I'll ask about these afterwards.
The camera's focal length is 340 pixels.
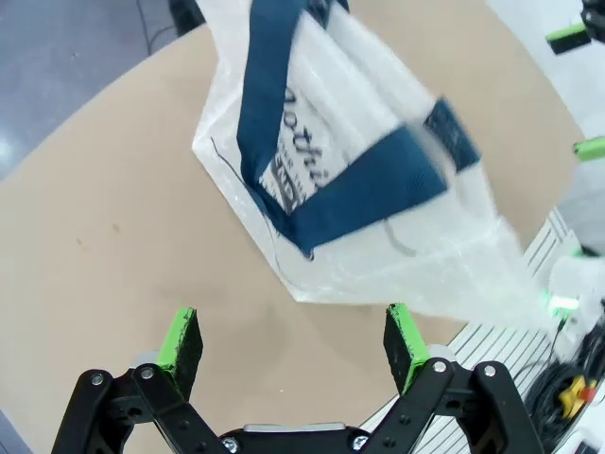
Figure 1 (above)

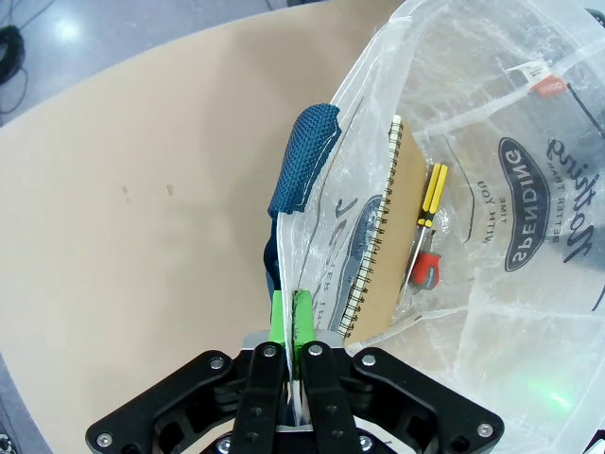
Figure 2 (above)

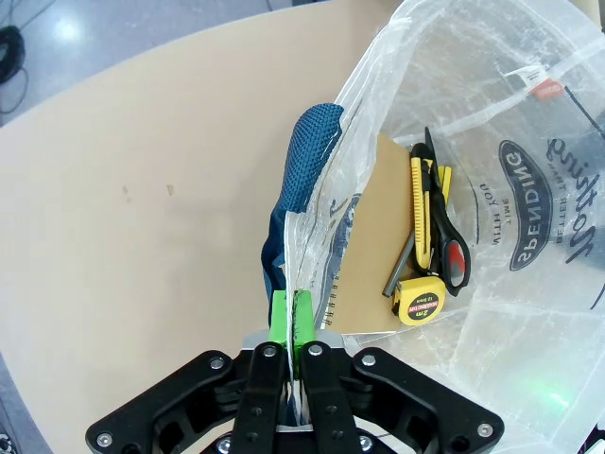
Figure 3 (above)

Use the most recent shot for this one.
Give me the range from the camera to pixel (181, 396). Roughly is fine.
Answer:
9 cm
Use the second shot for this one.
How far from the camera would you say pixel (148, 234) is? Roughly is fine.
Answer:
38 cm
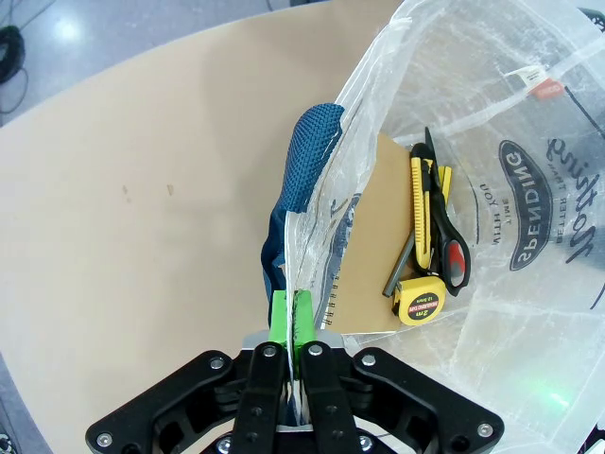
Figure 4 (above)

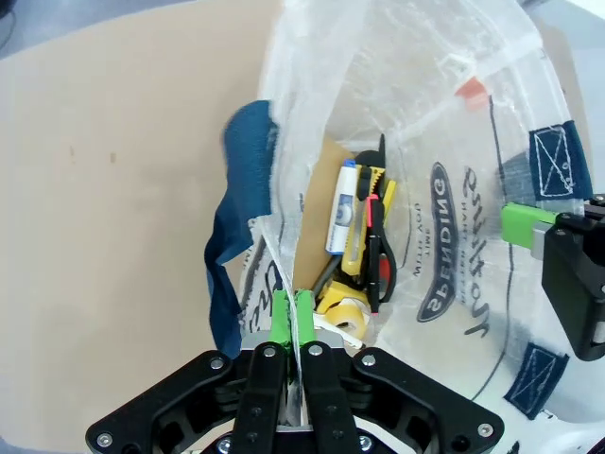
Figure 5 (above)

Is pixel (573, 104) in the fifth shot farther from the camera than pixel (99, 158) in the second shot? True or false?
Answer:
True
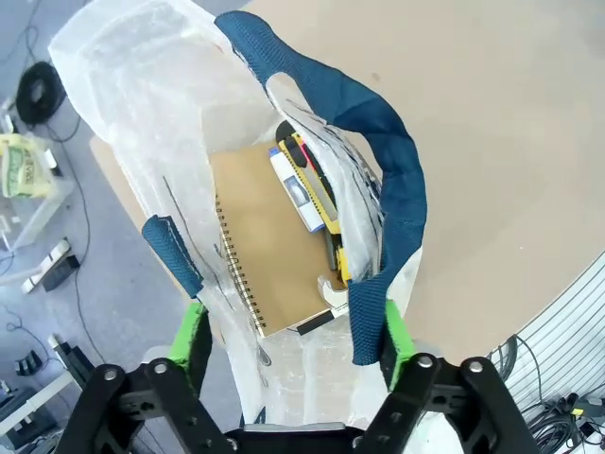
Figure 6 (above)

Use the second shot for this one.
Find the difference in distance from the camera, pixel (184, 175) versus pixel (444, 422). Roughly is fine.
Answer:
30 cm
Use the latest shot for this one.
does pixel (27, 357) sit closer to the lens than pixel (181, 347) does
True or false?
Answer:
False
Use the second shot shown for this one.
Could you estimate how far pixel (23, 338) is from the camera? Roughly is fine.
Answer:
37 cm
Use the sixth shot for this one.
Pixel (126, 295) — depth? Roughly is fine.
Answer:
145 cm
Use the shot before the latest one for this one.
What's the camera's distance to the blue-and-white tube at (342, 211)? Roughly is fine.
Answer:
38 cm
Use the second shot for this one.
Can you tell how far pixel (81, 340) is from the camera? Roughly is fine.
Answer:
38 cm
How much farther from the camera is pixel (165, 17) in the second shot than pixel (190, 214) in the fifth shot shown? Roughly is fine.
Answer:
80 cm
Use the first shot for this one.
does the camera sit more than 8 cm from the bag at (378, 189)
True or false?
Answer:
True
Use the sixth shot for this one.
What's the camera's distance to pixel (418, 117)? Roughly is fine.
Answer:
39 cm
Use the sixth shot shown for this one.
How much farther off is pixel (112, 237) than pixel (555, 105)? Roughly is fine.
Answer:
104 cm
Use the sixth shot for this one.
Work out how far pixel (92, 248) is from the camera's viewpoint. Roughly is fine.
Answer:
143 cm
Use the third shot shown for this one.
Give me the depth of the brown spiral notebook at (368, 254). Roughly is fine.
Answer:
36 cm
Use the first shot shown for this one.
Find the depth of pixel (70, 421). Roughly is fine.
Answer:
7 cm
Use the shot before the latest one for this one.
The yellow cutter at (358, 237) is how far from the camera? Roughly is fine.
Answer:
38 cm
